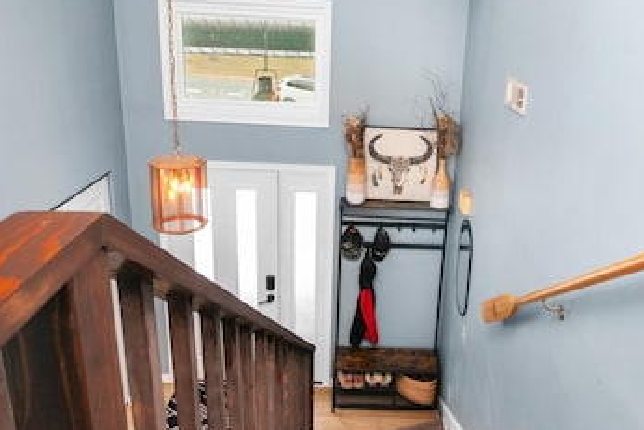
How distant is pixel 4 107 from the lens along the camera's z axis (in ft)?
8.42

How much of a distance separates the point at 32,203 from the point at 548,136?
2.48m

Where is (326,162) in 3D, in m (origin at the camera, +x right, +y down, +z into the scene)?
(0.05, -0.41, 4.13)

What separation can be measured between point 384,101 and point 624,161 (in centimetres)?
262

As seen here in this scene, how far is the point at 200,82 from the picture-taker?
13.2 feet

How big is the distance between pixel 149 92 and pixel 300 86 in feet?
3.56

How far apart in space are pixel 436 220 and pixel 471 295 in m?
0.88

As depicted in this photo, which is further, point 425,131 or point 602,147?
point 425,131

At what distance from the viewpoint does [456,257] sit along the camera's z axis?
3.90 meters

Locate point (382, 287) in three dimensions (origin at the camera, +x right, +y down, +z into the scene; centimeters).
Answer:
(52, 58, 445)

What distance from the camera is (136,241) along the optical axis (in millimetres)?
743

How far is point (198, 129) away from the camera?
13.4 ft

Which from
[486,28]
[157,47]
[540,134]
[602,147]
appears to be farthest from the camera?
[157,47]

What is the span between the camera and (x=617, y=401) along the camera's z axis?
146 centimetres

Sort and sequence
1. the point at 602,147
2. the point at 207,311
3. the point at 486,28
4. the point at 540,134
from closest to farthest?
the point at 207,311 < the point at 602,147 < the point at 540,134 < the point at 486,28

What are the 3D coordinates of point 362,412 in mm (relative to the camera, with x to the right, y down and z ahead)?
(355, 1586, 4511)

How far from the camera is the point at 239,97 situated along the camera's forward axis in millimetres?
4033

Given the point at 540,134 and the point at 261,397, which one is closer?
the point at 261,397

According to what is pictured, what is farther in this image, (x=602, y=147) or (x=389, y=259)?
(x=389, y=259)

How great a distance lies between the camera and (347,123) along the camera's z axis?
386 cm

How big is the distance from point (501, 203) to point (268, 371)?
151 centimetres

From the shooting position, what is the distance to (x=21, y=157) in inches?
107

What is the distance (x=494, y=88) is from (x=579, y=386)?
5.70 feet
